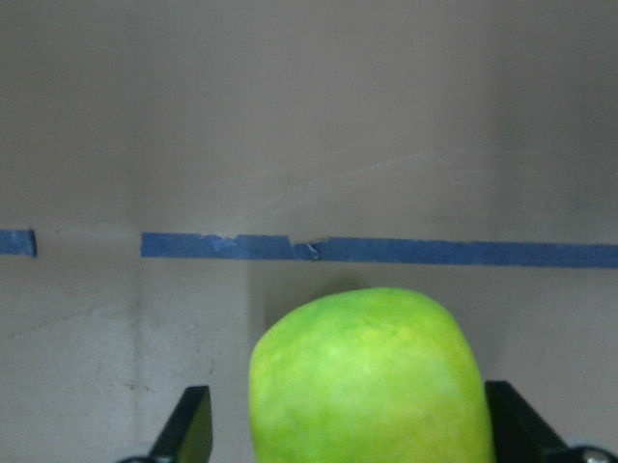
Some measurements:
The z-distance from the camera to the green apple @ 373,381 is 13.7cm.
Along the depth axis, point 59,313 lies beyond point 475,423 by 4.7cm.
The distance from the green apple @ 373,381 to point 59,313 is 13.1cm.
The distance between the camera and point 356,234 comes out to 18.3cm.
Between point 96,349 and point 430,446, the one lying at greater depth is point 96,349.
Measured point to point, point 96,39 and point 96,349 are 12.5cm apart.
The segment joining point 475,423 and point 71,385 has a length of 15.7cm.
